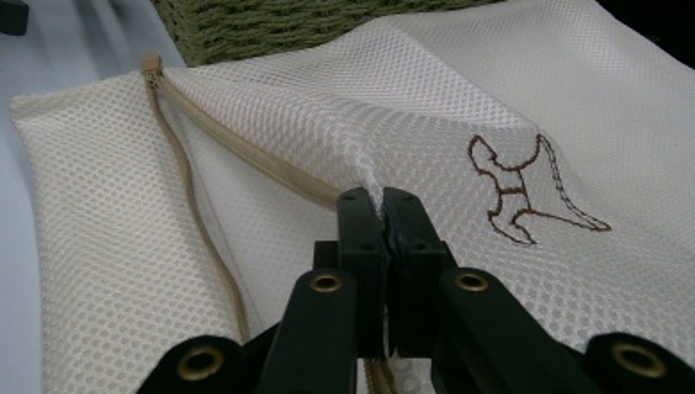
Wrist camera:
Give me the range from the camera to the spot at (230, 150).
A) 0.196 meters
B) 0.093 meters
A

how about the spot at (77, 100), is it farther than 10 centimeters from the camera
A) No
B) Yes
B

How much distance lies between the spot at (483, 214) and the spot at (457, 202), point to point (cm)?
1.6 centimeters

